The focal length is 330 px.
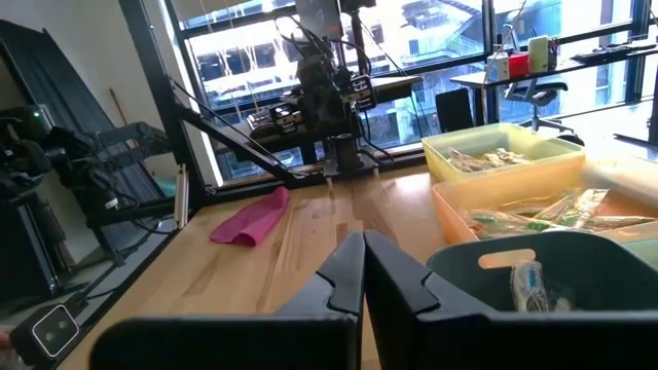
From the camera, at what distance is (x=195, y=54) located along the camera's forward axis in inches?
138.62

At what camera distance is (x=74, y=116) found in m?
2.682

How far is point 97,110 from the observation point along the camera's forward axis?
3017 millimetres

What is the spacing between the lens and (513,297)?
0.275m

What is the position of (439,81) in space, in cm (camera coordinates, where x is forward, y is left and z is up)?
(377.1, -117.8, 117.2)

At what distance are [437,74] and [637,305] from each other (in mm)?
3873

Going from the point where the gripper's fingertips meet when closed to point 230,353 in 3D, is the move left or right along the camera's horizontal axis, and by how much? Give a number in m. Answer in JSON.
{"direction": "left", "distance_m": 0.022}

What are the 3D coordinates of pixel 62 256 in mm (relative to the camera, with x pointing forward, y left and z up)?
(2527, 2106, -551)

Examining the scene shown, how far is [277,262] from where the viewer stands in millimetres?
479

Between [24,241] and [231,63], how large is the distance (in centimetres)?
234.8

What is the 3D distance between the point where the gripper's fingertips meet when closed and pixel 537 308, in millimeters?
226

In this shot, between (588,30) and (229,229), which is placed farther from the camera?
(588,30)

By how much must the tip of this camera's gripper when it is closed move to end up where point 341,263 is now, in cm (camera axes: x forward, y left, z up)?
(-3.0, 0.9, 0.0)

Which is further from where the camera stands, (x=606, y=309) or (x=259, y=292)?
(x=259, y=292)

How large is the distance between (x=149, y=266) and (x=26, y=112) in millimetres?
425

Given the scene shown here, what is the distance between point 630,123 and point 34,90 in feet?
16.324

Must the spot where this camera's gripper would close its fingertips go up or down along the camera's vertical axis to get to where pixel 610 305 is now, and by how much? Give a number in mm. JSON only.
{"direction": "down", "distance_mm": 75}

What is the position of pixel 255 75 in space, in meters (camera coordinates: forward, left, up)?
(3.564, 0.864, 1.174)

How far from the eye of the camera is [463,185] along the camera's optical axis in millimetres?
460

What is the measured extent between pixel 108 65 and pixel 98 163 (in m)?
3.269

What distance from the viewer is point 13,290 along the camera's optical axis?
2356 millimetres

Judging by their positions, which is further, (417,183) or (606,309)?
(417,183)

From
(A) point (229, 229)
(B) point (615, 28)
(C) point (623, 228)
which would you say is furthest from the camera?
(B) point (615, 28)

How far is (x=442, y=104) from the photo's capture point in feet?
11.787

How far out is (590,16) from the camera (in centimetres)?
354.0

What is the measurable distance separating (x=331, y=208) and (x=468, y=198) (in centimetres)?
25.3

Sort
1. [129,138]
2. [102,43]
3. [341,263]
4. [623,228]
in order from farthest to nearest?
1. [102,43]
2. [129,138]
3. [623,228]
4. [341,263]
